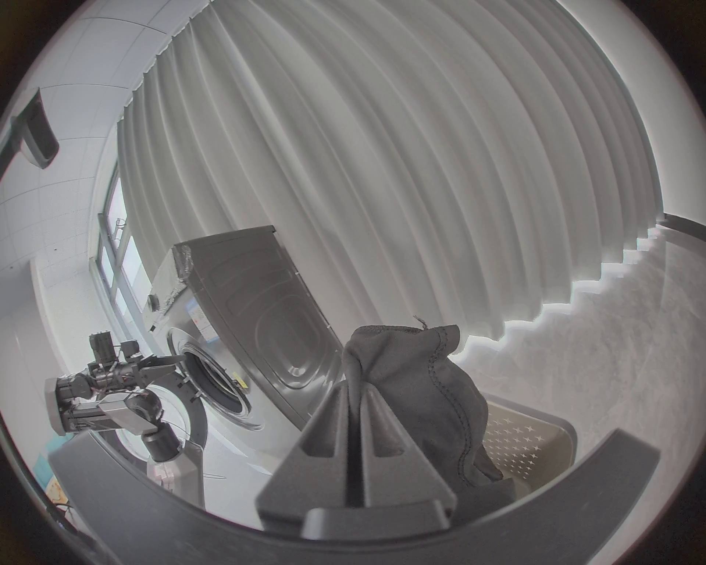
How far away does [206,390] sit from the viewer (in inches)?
22.67

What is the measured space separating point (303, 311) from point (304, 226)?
13.07 inches

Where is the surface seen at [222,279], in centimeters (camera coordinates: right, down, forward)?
(-32.8, -0.8, 42.3)

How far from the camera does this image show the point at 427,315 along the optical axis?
75.7 cm

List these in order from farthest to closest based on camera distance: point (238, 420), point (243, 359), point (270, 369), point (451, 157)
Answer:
1. point (238, 420)
2. point (451, 157)
3. point (270, 369)
4. point (243, 359)

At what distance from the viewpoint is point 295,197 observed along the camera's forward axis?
70.6cm

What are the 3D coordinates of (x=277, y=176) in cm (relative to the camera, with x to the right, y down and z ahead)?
(-30.0, -41.6, 66.6)

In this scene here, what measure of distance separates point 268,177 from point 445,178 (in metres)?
0.645

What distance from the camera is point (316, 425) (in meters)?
0.058

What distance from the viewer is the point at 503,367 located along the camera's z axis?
563mm

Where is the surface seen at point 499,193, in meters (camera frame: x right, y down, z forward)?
(0.508, -0.306, 0.524)

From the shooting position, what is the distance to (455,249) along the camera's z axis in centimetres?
63.7

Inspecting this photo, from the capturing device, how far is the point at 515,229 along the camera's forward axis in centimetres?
54.3

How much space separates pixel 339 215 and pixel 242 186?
48.2 centimetres

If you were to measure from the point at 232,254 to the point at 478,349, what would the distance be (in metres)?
0.984

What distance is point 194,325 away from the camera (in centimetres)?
38.6

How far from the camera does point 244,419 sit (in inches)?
21.60

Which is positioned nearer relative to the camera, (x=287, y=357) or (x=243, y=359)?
(x=243, y=359)

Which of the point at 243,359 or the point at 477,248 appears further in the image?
the point at 477,248

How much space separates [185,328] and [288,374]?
320mm

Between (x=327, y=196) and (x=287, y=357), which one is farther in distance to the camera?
(x=327, y=196)

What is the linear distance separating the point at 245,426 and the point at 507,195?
4.197 ft

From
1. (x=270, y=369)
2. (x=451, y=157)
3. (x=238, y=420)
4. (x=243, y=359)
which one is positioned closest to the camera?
(x=243, y=359)
